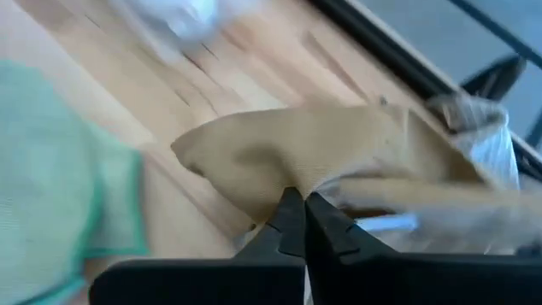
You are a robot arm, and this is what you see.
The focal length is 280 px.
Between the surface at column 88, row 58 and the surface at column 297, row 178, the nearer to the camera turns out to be the surface at column 297, row 178.
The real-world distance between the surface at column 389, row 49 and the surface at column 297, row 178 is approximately 24.5 cm.
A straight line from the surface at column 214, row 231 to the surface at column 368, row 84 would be 21.8 cm long.
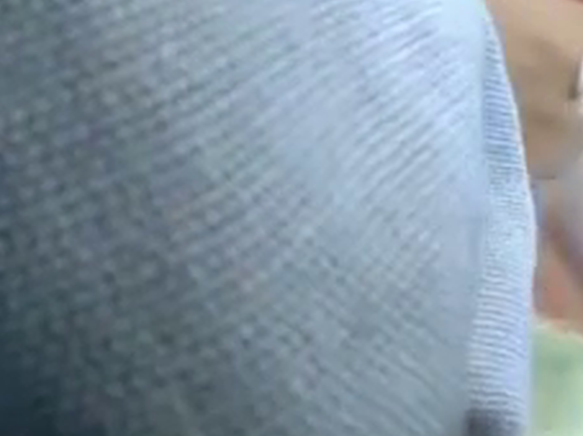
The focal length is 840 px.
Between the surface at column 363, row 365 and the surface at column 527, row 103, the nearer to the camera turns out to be the surface at column 363, row 365.
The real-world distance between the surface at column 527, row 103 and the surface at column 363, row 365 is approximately 54.0 cm.
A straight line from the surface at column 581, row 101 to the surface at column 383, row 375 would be 48.6 cm long.
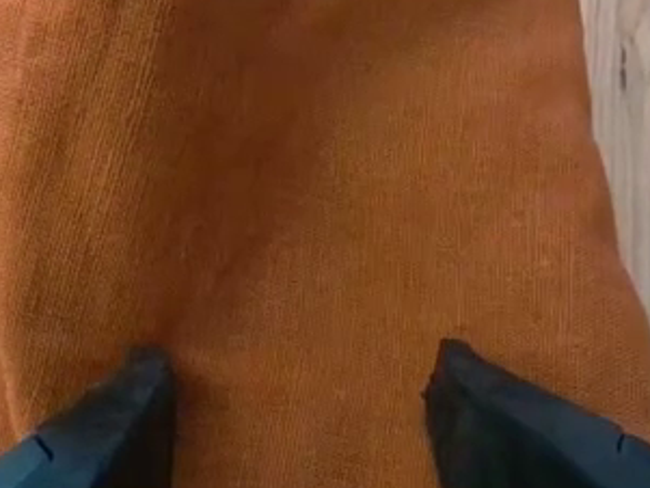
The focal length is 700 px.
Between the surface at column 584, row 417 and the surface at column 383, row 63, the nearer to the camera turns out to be the surface at column 584, row 417.
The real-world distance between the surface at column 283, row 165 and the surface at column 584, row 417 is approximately 6.4 cm.
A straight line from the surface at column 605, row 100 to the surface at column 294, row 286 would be 7.5 cm long.
